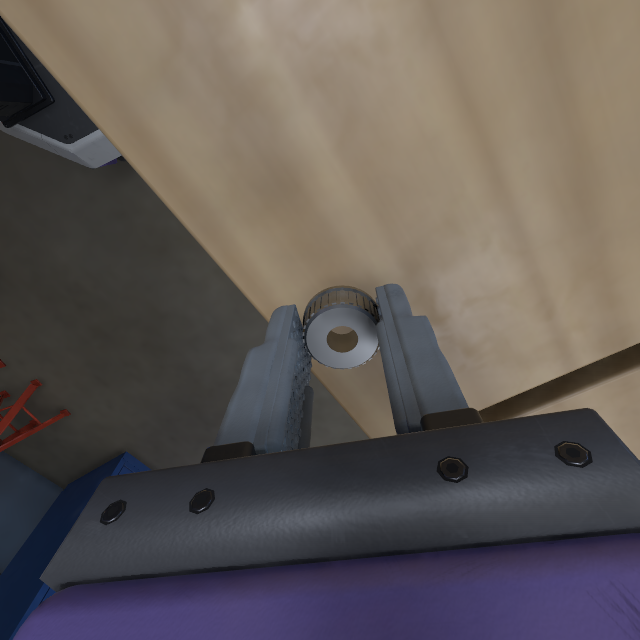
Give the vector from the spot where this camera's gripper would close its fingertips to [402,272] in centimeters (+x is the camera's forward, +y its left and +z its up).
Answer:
(7.6, -4.4, 3.2)

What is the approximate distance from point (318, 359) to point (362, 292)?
33mm

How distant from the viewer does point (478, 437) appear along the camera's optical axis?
0.198 ft

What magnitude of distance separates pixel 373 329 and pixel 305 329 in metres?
0.027

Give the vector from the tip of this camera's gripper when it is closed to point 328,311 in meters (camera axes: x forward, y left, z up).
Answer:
(-0.016, 0.006, 0.005)

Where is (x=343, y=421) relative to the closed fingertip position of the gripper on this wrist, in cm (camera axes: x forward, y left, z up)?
(132.0, -8.8, -41.8)

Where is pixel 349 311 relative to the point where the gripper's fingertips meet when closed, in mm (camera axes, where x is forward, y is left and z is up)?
(-17, -2, 5)

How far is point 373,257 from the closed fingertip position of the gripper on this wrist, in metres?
0.086

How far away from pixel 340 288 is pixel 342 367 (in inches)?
1.31

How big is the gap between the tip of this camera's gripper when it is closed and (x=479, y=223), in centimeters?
12.0

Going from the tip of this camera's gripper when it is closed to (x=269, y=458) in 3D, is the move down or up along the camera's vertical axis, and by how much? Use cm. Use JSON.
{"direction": "down", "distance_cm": 2.5}

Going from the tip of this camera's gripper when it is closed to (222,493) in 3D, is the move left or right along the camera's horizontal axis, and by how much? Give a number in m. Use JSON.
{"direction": "left", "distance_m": 0.027}

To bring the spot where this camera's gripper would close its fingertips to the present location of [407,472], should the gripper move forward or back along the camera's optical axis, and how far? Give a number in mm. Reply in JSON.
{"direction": "back", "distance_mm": 95}

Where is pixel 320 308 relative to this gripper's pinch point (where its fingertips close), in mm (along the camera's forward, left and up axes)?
(-15, 9, 6)

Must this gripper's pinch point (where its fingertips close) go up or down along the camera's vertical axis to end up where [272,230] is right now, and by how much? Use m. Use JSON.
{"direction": "up", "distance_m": 0.056}

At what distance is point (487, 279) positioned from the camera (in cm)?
23.0

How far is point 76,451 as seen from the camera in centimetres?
162.2

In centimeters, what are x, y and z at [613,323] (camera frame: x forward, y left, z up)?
(24.2, -20.0, -0.2)

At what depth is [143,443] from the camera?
1.580 m

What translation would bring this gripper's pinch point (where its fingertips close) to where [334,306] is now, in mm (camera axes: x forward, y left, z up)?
(-17, 4, 7)
